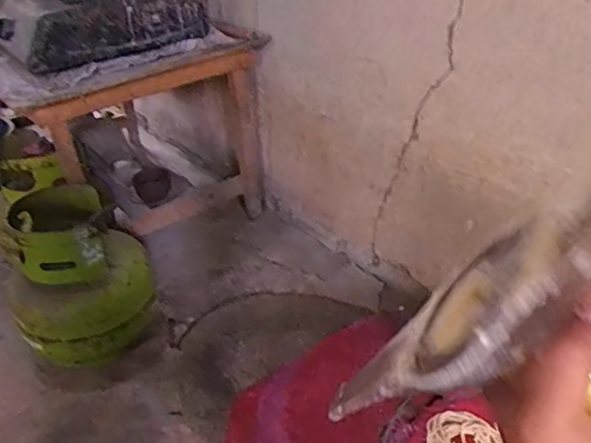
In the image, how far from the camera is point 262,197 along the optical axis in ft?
4.841

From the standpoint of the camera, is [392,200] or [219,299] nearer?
[392,200]

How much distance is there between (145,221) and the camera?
4.307 ft

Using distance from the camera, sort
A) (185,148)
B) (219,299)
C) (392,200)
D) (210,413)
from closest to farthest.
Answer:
(210,413), (392,200), (219,299), (185,148)

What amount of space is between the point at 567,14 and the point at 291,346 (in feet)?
2.286

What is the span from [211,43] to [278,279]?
20.24 inches

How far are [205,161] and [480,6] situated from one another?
4.054 feet

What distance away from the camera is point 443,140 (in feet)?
3.015

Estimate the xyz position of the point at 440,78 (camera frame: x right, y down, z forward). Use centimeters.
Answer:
(21.9, -21.6, 88.9)

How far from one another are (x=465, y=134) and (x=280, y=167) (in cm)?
63.0

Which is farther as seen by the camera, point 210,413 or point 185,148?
point 185,148

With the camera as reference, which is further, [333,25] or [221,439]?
[333,25]

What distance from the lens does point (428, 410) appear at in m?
0.579

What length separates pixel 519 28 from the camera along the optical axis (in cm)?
76.2

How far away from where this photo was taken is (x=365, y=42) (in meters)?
1.028

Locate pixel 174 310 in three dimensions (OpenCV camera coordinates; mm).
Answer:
(-258, 191, 1213)

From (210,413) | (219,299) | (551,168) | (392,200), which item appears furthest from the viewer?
(219,299)

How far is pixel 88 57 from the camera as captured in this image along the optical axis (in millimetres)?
967

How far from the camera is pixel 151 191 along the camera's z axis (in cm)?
126.6

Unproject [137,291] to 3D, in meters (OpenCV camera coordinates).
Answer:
(-0.281, 0.125, 1.009)

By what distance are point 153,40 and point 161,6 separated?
98 millimetres

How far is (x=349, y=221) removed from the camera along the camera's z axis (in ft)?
3.878

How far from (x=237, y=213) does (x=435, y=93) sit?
0.683 meters
